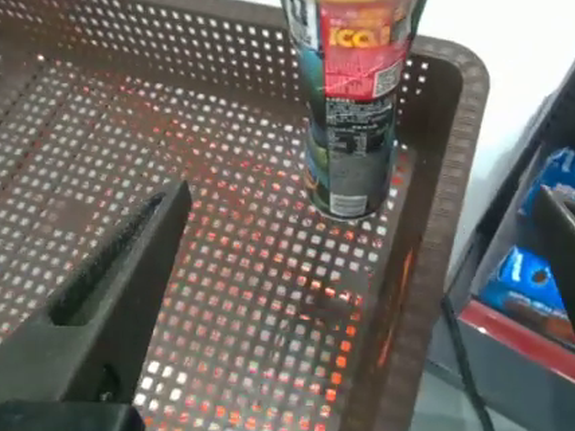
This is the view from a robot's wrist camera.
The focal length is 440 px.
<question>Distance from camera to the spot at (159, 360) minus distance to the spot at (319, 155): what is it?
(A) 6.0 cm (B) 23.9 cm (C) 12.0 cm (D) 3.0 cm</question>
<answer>(A)</answer>
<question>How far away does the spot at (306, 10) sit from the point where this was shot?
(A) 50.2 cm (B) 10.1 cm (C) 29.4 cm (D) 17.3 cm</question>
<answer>(D)</answer>
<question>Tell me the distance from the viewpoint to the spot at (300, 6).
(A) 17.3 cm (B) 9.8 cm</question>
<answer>(A)</answer>
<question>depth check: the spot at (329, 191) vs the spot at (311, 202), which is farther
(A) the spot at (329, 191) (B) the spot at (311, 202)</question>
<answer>(B)</answer>
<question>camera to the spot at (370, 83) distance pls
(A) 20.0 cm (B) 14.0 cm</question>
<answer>(A)</answer>
